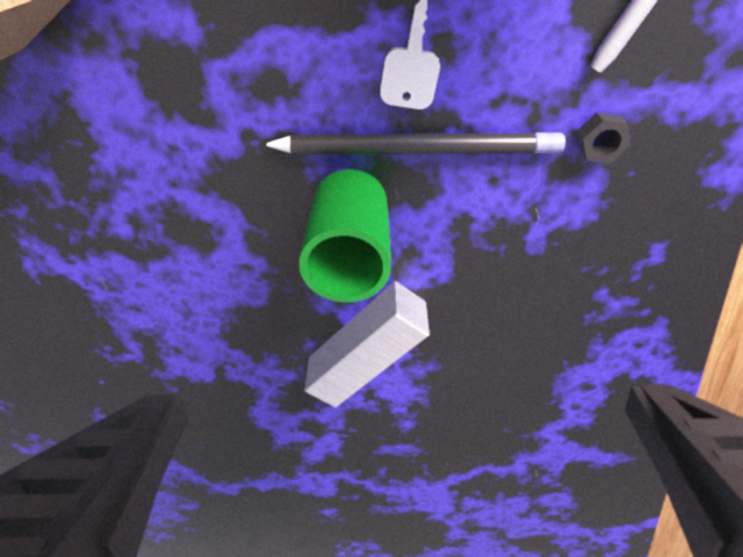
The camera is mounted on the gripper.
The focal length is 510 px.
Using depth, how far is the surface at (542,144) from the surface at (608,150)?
Approx. 0.032 meters
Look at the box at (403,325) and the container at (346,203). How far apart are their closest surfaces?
Approx. 0.037 meters
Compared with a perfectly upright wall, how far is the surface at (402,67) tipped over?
Approx. 90°
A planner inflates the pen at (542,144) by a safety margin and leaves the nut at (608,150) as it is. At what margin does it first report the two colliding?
Approx. 0.007 meters
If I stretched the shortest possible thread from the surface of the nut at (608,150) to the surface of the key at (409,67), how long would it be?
Approx. 0.070 meters
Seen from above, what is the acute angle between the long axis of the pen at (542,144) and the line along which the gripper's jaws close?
Approx. 3°
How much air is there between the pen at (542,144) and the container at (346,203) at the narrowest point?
Approx. 0.010 meters
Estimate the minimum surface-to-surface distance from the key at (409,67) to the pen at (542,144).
Approx. 0.012 meters
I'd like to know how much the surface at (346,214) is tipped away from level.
Approx. 90°
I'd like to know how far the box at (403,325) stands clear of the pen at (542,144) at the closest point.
Approx. 0.080 meters
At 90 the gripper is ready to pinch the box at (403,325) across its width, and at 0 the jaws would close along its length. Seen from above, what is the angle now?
Approx. 46°
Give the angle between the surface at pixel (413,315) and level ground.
Approx. 90°
